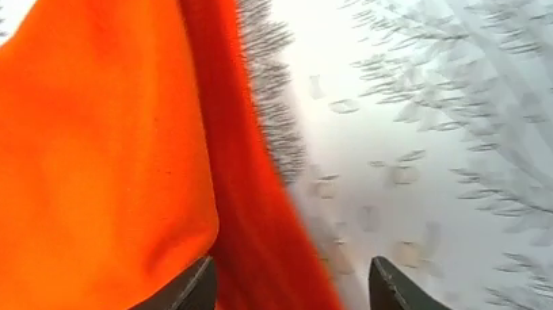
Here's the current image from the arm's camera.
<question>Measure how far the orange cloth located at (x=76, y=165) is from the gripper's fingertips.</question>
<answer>9.7 cm</answer>
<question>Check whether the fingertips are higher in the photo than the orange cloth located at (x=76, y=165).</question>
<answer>no</answer>
